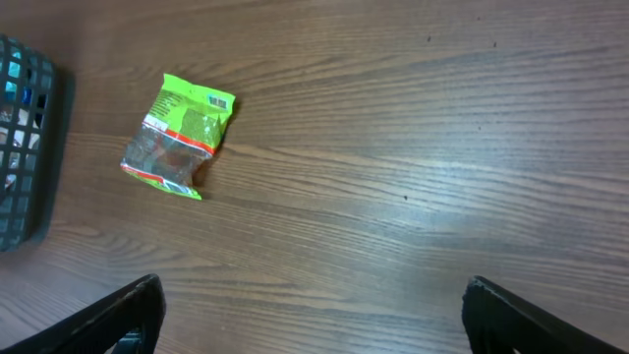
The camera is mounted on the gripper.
<question>How far is the spot at pixel (319, 174) to the spot at pixel (453, 212)?
A. 30 centimeters B. 4 centimeters C. 8 centimeters D. 16 centimeters</question>
<answer>D.</answer>
<question>Camera-to-spot at pixel (319, 174) range?
A. 26 centimeters B. 39 centimeters C. 17 centimeters D. 11 centimeters</question>
<answer>B.</answer>
<question>Where along the depth axis is the spot at pixel (250, 249), counting from the camera?
A. 42 centimeters B. 12 centimeters C. 28 centimeters D. 18 centimeters</question>
<answer>A.</answer>
<question>Depth difference? the spot at pixel (265, 55) vs. the spot at pixel (453, 212).
A. 47 centimeters B. 95 centimeters C. 23 centimeters D. 11 centimeters</question>
<answer>D.</answer>
<question>Range to the spot at pixel (562, 140)?
A. 30 centimeters B. 44 centimeters</question>
<answer>A.</answer>
<question>So how far is the spot at pixel (250, 249) from the spot at pixel (265, 55)?
A. 57 centimeters B. 26 centimeters C. 39 centimeters</question>
<answer>B.</answer>
<question>Guess how far the spot at pixel (265, 240) is from the lens.
A. 41 centimeters B. 19 centimeters</question>
<answer>A.</answer>
